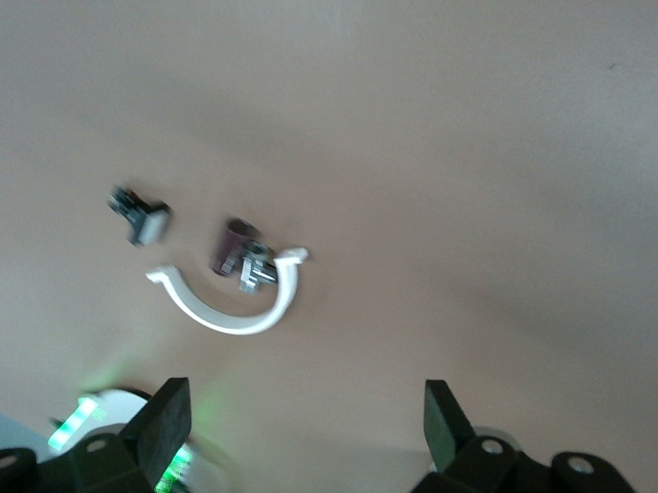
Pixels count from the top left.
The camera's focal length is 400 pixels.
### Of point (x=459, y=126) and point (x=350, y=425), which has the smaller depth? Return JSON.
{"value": "point (x=459, y=126)"}

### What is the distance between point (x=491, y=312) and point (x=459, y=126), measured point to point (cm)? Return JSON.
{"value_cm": 18.9}

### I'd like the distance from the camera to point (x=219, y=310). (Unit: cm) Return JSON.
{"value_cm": 49.2}

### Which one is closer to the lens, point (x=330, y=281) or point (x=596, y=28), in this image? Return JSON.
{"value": "point (x=596, y=28)"}

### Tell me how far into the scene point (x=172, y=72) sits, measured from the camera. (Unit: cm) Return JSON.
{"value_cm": 37.8}

